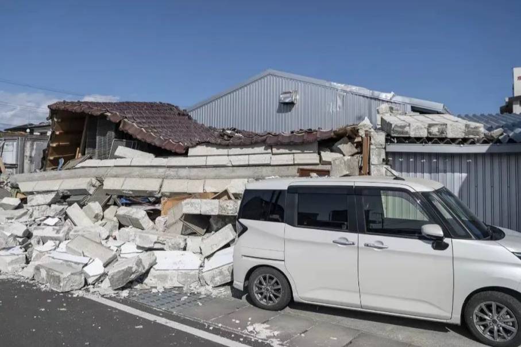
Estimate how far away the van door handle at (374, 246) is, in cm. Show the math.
Endpoints: (363, 244), (387, 248)
True size ≈ 30.2 cm
Apparent size = sqrt((387 - 363)^2 + (248 - 244)^2) = 24 px
Focal length ≈ 420 px
Distance = focal length * true size / apparent size = 420 * 30.2 / 24 = 528.5 cm
